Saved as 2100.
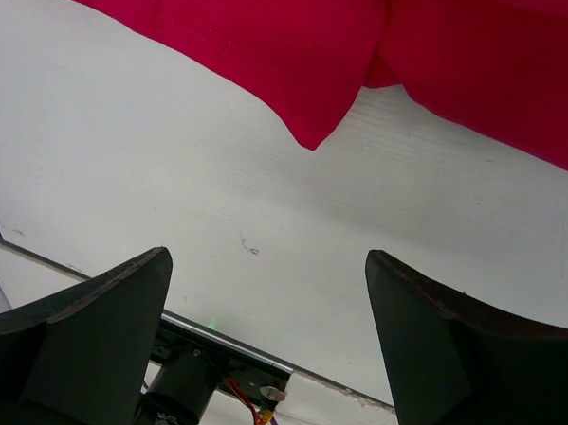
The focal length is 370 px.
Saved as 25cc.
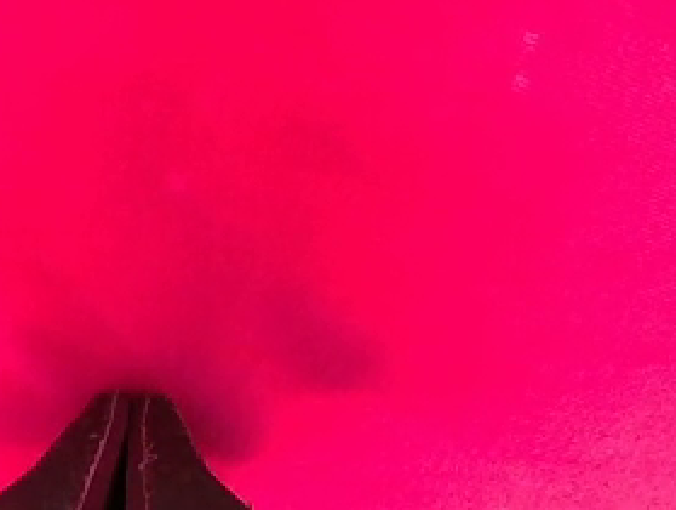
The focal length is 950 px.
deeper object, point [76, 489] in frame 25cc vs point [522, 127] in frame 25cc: point [522, 127] in frame 25cc
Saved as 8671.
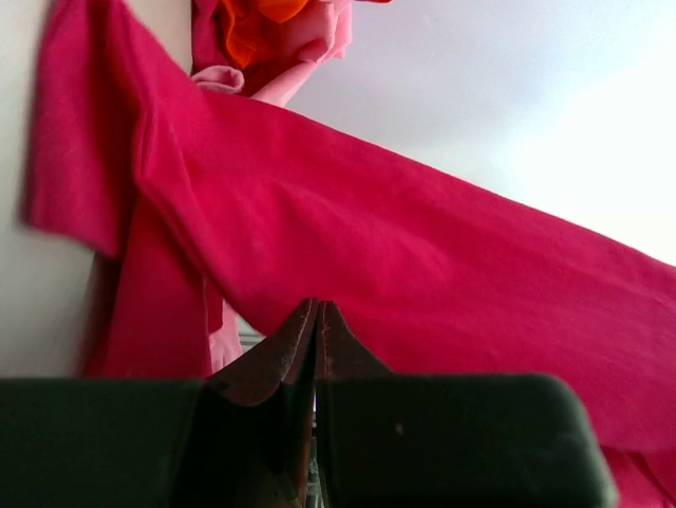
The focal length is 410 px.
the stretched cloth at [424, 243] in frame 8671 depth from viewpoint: 8 inches
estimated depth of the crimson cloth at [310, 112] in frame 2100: 8 inches
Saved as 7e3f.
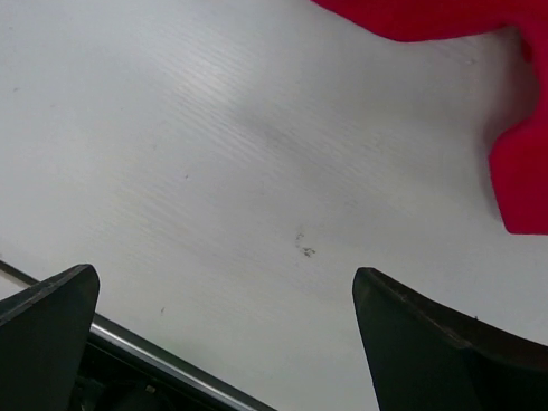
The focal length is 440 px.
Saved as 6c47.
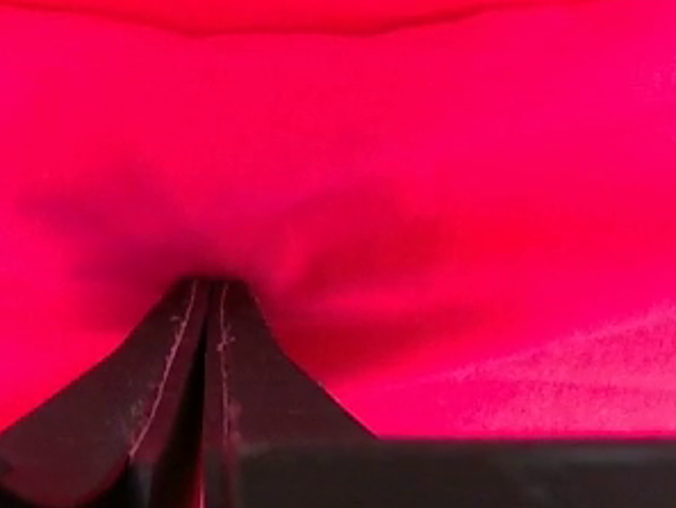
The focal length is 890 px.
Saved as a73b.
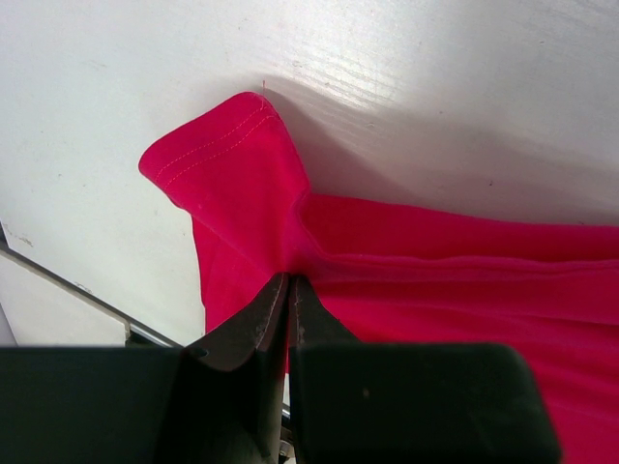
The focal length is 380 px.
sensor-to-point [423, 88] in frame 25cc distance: 5 inches
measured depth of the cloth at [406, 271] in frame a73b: 6 inches
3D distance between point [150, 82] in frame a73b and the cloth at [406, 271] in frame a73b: 7 inches
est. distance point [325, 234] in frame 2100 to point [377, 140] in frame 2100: 3 inches
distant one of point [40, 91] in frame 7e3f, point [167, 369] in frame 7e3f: point [167, 369] in frame 7e3f
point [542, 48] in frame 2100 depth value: 6 inches
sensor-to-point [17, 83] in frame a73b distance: 10 inches
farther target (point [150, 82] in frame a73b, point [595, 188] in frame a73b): point [150, 82] in frame a73b
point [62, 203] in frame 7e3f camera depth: 11 inches
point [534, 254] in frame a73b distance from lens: 6 inches
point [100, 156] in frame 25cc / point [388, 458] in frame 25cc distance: 3 inches
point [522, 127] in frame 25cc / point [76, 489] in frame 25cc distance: 3 inches
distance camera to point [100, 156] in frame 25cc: 5 inches
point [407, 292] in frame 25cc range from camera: 6 inches
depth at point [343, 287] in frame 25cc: 6 inches
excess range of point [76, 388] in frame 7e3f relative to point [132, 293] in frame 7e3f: 2 inches
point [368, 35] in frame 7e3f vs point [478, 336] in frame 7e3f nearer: point [478, 336] in frame 7e3f
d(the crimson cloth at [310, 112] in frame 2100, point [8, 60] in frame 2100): 8 inches
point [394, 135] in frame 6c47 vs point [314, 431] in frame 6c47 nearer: point [314, 431] in frame 6c47
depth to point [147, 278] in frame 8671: 5 inches
